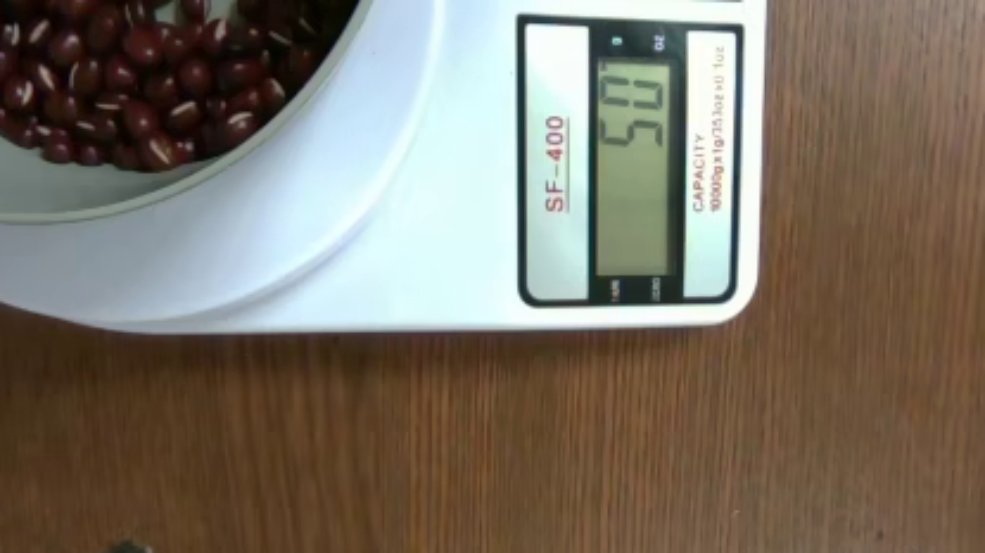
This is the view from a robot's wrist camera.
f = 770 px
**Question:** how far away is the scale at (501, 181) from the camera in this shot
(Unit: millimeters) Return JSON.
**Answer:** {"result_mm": 184}

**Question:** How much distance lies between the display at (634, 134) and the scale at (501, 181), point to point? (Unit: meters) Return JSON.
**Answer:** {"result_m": 0.035}

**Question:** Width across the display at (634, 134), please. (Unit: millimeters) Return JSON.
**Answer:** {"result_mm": 18}

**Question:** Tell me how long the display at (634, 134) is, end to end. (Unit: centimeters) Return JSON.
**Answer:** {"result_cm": 5.2}

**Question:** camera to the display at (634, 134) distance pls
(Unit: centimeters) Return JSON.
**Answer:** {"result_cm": 18.8}

